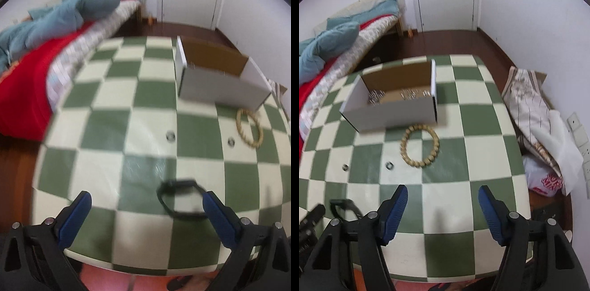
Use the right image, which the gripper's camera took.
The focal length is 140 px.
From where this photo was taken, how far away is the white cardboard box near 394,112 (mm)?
224
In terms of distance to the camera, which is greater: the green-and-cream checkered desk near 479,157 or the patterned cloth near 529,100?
patterned cloth
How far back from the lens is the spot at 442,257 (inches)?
6.3
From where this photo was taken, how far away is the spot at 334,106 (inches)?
12.3
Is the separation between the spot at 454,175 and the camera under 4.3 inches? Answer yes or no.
no
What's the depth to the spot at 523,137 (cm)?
57.0
